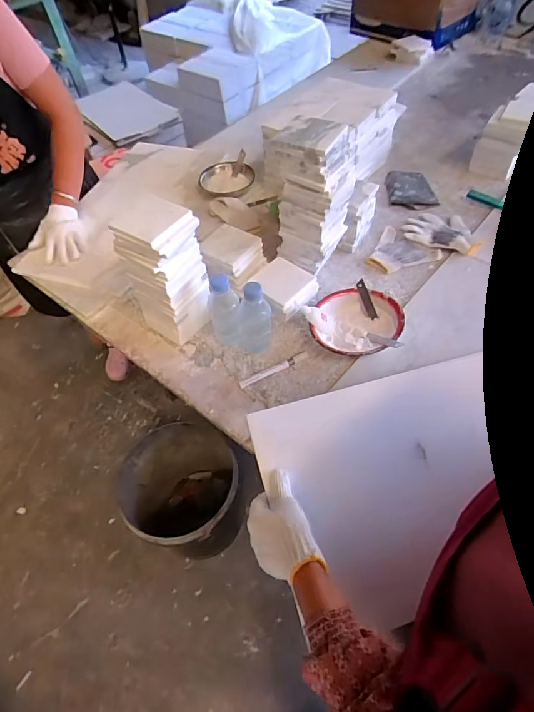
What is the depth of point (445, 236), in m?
0.996
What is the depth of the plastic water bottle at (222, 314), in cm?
81.8
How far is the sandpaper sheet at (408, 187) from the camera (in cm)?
111.1
